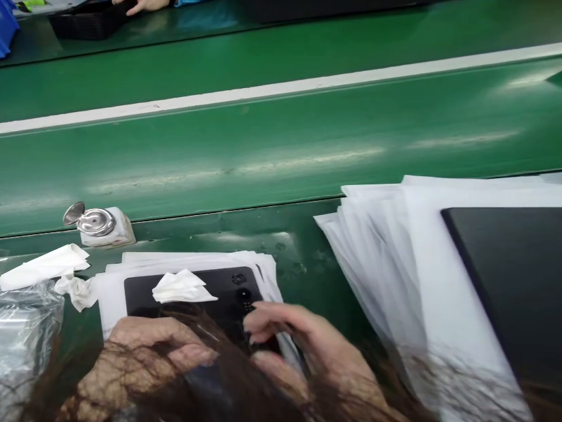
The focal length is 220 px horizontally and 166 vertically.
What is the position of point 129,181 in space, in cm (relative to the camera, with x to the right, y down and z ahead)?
(-22.7, -6.4, 30.5)

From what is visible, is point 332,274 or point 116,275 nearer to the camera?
point 116,275

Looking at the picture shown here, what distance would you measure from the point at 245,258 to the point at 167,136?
0.307 meters

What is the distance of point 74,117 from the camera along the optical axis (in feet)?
0.970

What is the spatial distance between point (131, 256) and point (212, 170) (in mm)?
229

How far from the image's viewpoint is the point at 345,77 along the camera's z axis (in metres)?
0.540

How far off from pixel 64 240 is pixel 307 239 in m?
0.349

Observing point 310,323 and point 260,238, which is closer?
point 310,323

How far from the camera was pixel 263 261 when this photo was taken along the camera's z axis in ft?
1.047

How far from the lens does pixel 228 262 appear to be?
0.286 m

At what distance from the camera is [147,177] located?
318 millimetres

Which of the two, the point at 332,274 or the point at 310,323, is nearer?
the point at 310,323

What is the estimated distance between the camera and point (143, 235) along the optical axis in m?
0.272

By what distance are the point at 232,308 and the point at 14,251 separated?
0.316 metres

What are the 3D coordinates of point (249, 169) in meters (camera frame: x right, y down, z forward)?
(-0.042, -0.091, 0.397)

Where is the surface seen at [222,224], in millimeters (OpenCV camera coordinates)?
(-74, 27, 331)

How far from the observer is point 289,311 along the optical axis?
0.215 m

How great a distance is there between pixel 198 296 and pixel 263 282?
8.4 centimetres

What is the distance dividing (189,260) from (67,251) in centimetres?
17.6

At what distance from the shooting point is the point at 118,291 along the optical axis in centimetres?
21.8

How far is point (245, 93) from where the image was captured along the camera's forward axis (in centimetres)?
45.7
